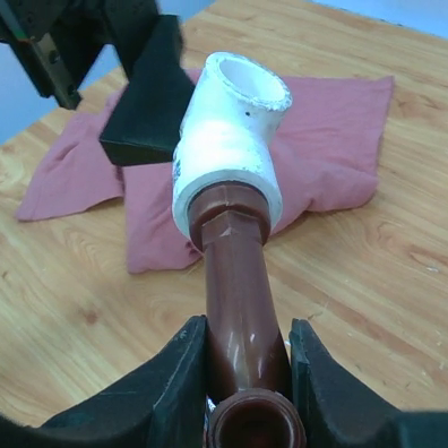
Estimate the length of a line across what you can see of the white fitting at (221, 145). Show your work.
True size ≈ 3.1 cm
Edges: (180, 142), (269, 150)
Size in pixels = sqrt((269 - 180)^2 + (150 - 142)^2) = 89 px
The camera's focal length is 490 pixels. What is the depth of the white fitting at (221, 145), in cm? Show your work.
Depth = focal length * true size / size in pixels = 490 * 3.1 / 89 = 17.1 cm
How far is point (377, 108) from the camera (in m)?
0.596
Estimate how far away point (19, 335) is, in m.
0.475
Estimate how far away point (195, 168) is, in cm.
15.6
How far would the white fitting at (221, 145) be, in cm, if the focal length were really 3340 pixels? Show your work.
Depth = focal length * true size / size in pixels = 3340 * 3.1 / 89 = 116.3 cm
